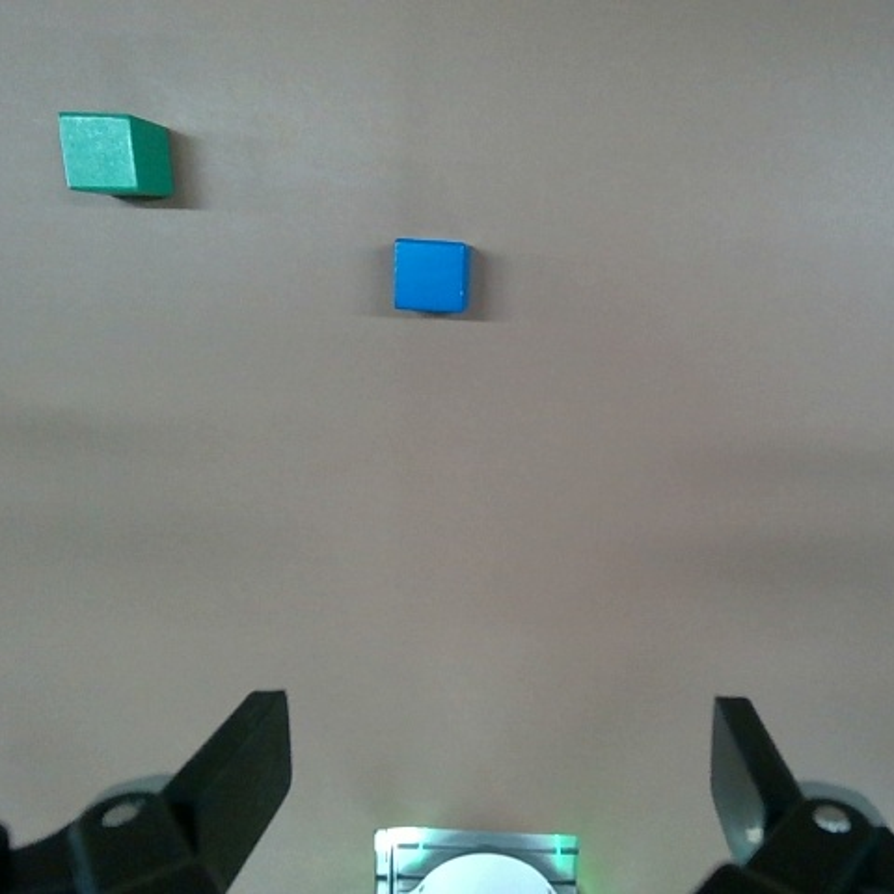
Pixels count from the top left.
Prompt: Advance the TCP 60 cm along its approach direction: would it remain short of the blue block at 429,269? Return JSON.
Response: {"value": false}

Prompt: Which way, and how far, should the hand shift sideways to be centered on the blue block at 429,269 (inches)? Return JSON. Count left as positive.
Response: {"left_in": 3.0}

